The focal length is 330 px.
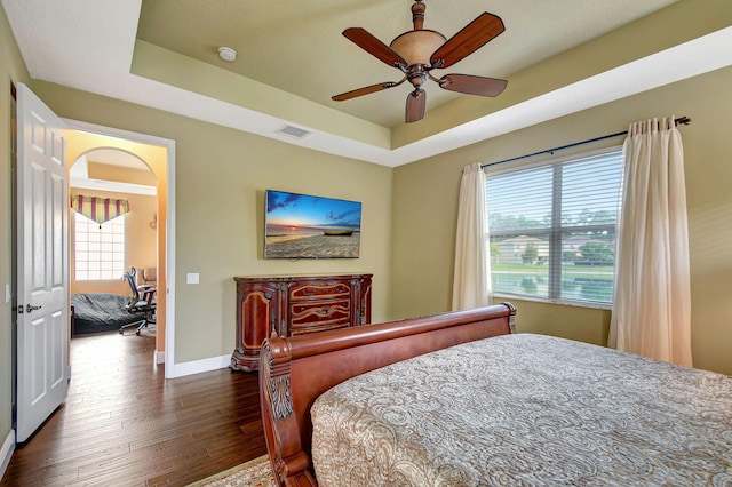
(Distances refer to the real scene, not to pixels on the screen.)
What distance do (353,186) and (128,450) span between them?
381cm

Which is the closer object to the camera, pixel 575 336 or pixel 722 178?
pixel 722 178

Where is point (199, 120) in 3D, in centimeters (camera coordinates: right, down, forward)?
(-184, -136, 364)

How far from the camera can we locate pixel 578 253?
3.33 meters

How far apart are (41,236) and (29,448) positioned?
4.74 ft

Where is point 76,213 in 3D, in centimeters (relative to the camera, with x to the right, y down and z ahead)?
(-580, -61, 660)

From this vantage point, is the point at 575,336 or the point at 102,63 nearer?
the point at 102,63

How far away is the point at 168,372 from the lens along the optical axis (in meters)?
3.40

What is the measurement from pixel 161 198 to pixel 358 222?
2526mm

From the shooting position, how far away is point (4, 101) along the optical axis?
2.05 meters

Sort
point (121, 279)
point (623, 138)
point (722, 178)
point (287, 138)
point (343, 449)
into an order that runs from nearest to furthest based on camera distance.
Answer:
point (343, 449), point (722, 178), point (623, 138), point (287, 138), point (121, 279)

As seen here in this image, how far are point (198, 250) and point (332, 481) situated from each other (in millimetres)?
3038

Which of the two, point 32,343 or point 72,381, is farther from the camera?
point 72,381

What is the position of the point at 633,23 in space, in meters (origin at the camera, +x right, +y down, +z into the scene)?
(2.00, -1.65, 2.47)

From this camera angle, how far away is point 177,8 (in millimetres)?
2430

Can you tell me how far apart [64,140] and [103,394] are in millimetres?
2293

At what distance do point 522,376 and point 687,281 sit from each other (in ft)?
6.83

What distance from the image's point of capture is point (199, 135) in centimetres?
363

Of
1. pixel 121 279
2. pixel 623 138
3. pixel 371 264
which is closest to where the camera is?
pixel 623 138

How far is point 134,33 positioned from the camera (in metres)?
2.28

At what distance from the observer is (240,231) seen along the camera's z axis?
12.9 ft

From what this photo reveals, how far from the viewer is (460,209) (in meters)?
4.24

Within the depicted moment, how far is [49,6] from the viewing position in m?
2.00
